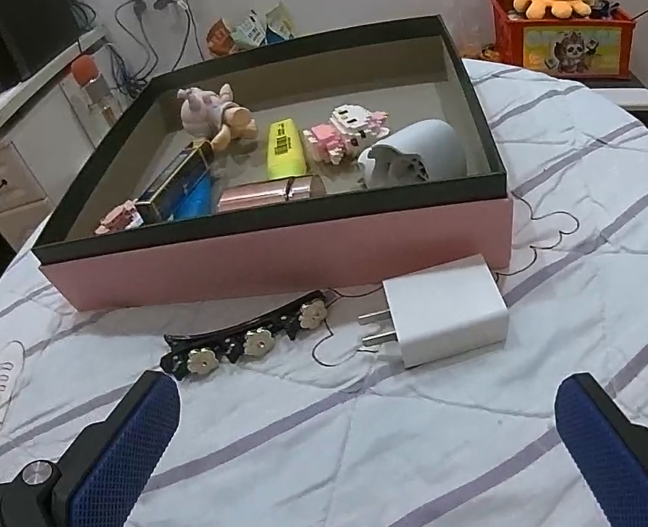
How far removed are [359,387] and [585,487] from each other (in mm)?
108

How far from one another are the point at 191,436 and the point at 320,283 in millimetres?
104

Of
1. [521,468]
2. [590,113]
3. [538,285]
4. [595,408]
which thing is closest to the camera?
[595,408]

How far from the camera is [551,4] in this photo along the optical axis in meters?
0.799

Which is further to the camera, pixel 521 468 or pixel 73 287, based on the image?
pixel 73 287

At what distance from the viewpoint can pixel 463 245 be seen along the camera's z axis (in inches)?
8.18

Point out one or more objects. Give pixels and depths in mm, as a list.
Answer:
- charger [446, 311]: 189 mm
- bed [446, 479]: 158 mm

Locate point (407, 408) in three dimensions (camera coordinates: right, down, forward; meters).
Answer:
(0.035, 0.062, 0.184)

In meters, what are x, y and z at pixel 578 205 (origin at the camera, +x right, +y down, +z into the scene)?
(0.148, -0.033, 0.233)

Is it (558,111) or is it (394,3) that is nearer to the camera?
(558,111)

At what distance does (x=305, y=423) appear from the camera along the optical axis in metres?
0.193

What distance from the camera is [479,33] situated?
41.00 inches

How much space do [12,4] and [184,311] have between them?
1.176 meters

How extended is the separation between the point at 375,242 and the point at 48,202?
1.090 metres

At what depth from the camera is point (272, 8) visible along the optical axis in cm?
109.9

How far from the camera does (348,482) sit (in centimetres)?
16.8

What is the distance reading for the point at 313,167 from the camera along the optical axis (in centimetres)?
31.5

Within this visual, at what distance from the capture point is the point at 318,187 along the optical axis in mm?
236
